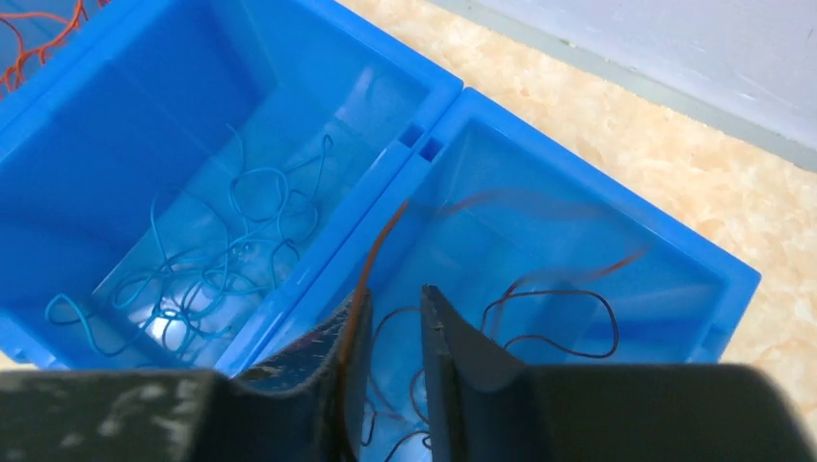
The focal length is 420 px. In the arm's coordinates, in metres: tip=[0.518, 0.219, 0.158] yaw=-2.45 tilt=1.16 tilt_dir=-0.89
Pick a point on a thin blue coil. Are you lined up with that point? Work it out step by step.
Thin blue coil: pixel (199, 267)
Spot straight below the gripper: (397, 321)
Offset right in the image ≈ -0.133 m
Offset up in the image ≈ 0.035 m
Image right, in the arm's axes = (cos(yaw), sin(yaw)) = (cos(-2.45), sin(-2.45)) = (-0.770, -0.638)
Image up, in the arm's axes = (-sin(yaw), cos(yaw)) = (0.638, -0.770)
Move = offset right × image right + offset up × image up = -0.133 × (-0.770, -0.638) + 0.035 × (0.638, -0.770) = (0.125, 0.058) m
Target = tip + move = (0.518, 0.219) + (0.125, 0.058) = (0.643, 0.277) m
Distance to move = √(0.125² + 0.058²) = 0.138 m
Lined up (within 0.02 m)? 0.138 ≥ 0.02, so no
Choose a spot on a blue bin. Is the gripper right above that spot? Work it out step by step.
Blue bin: pixel (211, 137)
Spot straight below the gripper: (397, 321)
Offset right in the image ≈ -0.127 m
Offset up in the image ≈ 0.121 m
Image right, in the arm's axes = (cos(yaw), sin(yaw)) = (cos(-2.45), sin(-2.45)) = (-0.770, -0.638)
Image up, in the arm's axes = (-sin(yaw), cos(yaw)) = (0.638, -0.770)
Move = offset right × image right + offset up × image up = -0.127 × (-0.770, -0.638) + 0.121 × (0.638, -0.770) = (0.175, -0.012) m
Target = tip + move = (0.518, 0.219) + (0.175, -0.012) = (0.693, 0.207) m
Distance to move = √(0.175² + (-0.012)²) = 0.175 m
Lined up (within 0.02 m)? 0.175 ≥ 0.02, so no
